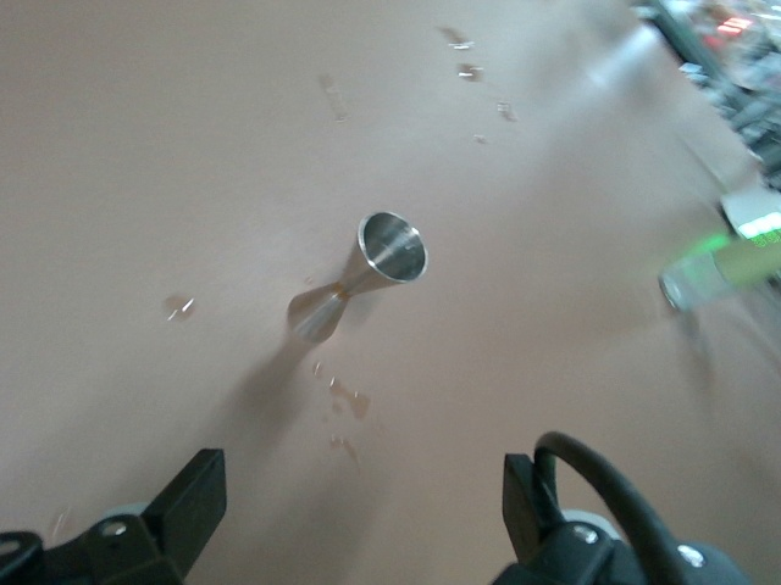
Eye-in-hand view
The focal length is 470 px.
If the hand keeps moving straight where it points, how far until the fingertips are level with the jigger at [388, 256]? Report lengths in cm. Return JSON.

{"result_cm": 14.2}

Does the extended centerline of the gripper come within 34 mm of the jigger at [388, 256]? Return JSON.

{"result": false}

